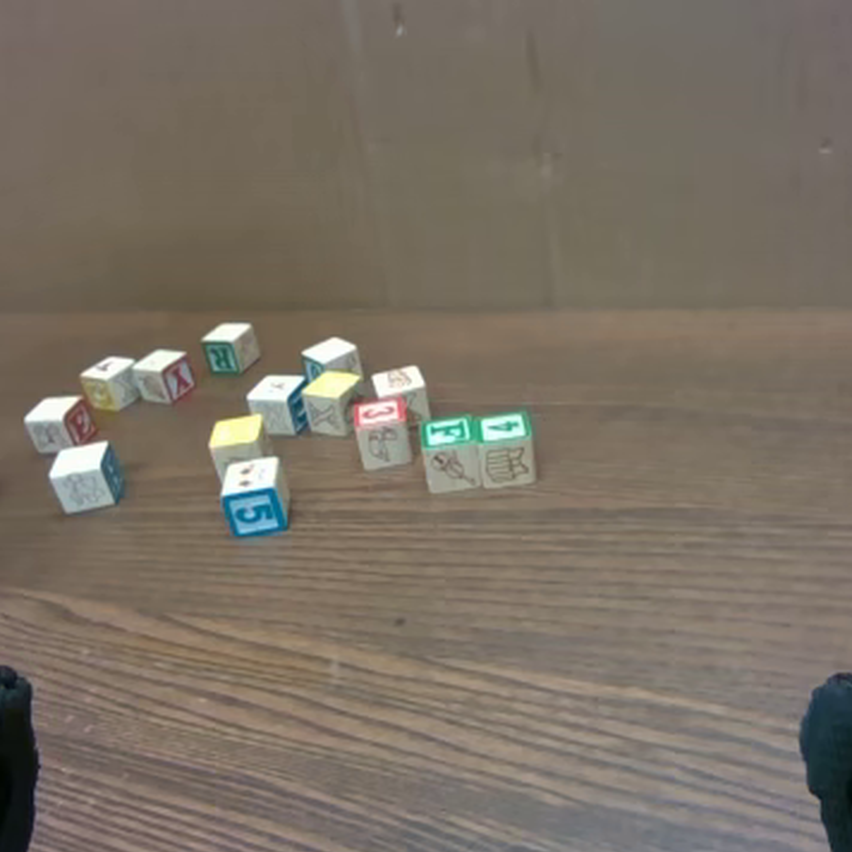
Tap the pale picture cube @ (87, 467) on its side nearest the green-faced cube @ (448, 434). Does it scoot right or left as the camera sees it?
Left
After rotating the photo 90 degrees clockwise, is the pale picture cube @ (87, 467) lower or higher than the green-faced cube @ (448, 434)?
Higher
